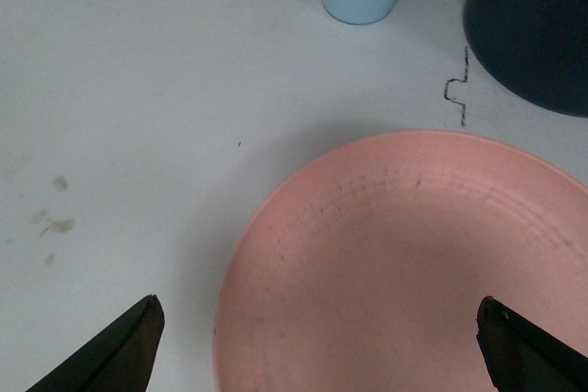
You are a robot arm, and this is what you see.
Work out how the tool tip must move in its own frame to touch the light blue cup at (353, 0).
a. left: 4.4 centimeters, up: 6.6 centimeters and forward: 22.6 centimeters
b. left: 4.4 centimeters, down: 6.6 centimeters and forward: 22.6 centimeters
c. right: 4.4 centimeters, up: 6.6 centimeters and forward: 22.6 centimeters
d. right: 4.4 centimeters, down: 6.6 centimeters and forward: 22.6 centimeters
c

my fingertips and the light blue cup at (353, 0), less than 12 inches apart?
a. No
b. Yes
b

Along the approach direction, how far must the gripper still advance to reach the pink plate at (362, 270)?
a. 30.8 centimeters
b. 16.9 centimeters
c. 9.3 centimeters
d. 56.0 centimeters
c

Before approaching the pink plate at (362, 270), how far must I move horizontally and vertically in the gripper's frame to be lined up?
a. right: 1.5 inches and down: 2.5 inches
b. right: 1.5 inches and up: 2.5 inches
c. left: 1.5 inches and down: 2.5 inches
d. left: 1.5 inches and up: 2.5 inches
a

